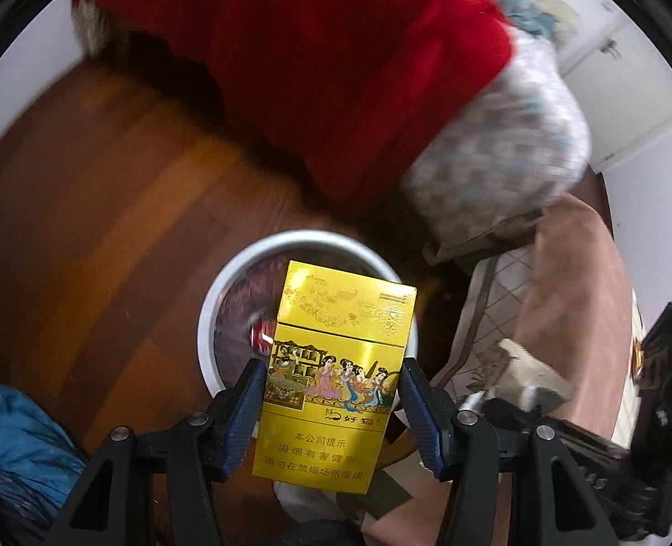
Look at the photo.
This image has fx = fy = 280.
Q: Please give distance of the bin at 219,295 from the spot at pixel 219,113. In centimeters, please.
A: 61.4 centimeters.
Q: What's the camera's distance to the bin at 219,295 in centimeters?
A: 26.8 centimeters.
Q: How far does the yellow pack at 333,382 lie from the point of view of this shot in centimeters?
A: 9.9 centimeters.
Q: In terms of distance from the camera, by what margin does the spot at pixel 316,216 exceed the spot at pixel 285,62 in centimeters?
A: 25.5 centimeters.
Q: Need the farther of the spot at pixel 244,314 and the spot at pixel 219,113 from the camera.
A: The spot at pixel 219,113.
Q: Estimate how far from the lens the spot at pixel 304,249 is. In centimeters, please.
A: 32.3 centimeters.
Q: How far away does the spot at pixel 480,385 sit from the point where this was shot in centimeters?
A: 33.4 centimeters.
